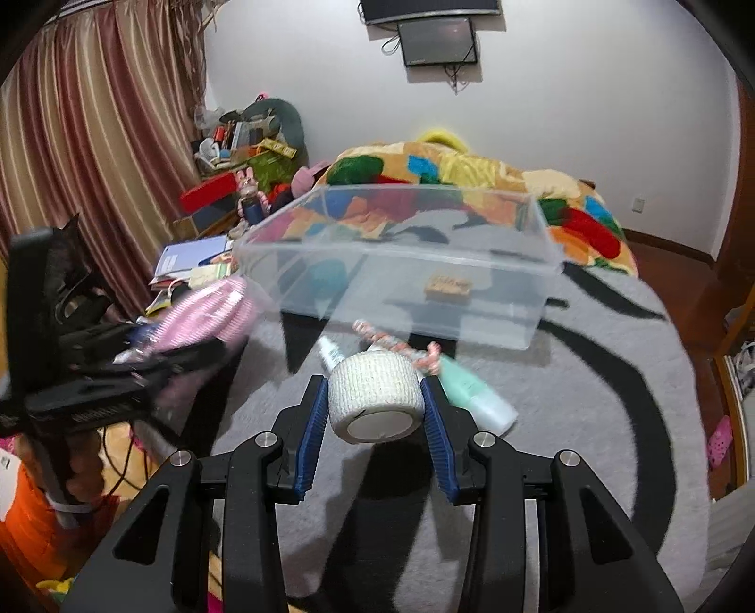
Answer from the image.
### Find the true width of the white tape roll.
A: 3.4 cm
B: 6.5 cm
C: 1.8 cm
A

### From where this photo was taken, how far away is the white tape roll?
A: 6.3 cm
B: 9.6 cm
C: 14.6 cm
B

